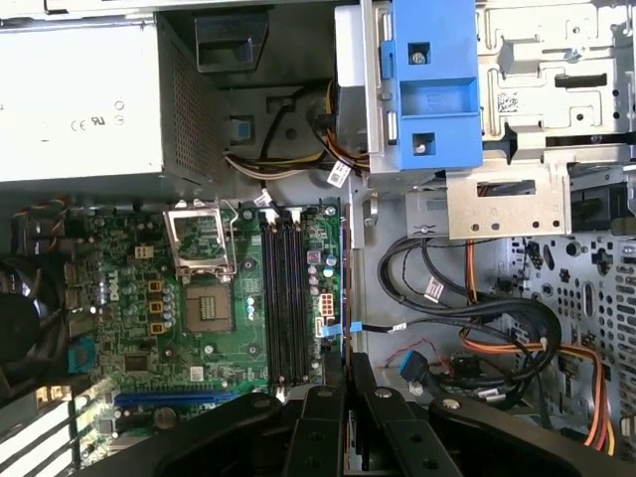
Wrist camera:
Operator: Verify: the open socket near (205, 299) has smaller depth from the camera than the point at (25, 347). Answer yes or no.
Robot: No.
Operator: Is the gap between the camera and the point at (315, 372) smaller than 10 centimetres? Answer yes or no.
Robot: No.
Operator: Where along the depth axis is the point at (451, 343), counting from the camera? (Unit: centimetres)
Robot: About 35 centimetres.
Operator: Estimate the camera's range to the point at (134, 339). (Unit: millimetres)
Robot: About 346 millimetres.
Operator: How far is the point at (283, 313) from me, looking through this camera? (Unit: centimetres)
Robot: About 34 centimetres.
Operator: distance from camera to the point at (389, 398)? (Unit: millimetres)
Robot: About 114 millimetres.
